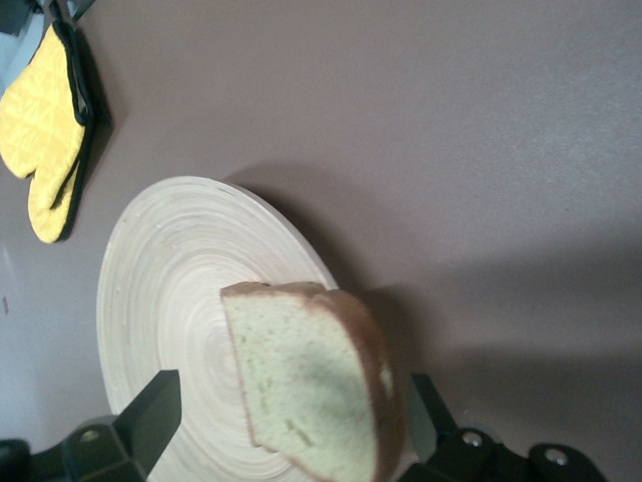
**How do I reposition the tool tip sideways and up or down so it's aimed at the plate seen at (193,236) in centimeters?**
9.1 cm to the left; 4.7 cm up

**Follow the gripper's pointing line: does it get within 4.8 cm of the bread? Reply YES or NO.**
YES

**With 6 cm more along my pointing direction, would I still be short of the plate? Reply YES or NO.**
YES

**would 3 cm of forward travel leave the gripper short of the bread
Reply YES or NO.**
YES

